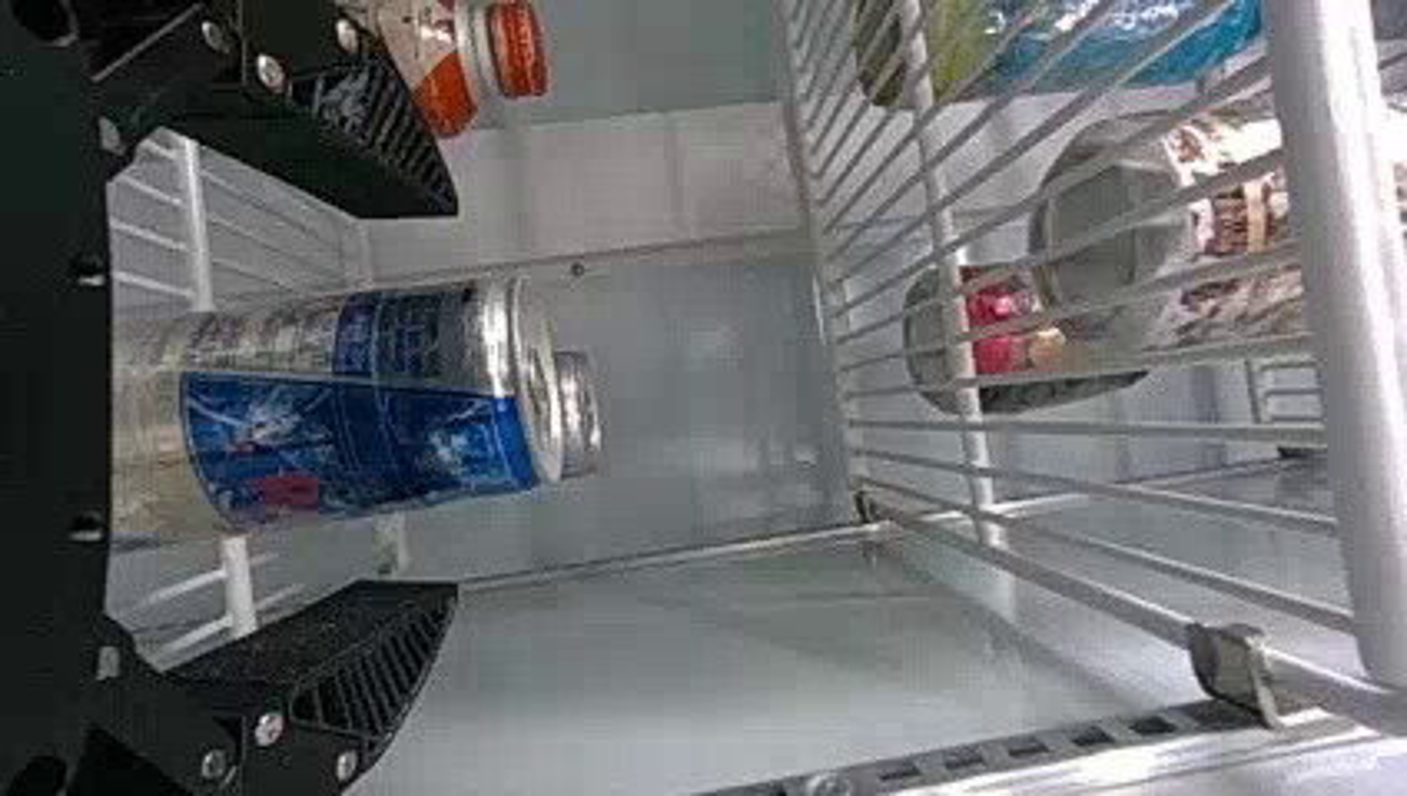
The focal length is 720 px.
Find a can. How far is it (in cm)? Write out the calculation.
Position in the image: (333, 406)
Endpoints: (317, 301), (346, 515)
Size in the image = sqrt((346 - 317)^2 + (515 - 301)^2) = 216 px
Real size: about 4.8 cm
Depth = focal length * real size / size in the image = 720 * 4.8 / 216 = 16.0 cm
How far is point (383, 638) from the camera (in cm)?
13.9
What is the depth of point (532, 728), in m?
0.208
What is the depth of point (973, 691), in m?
0.191
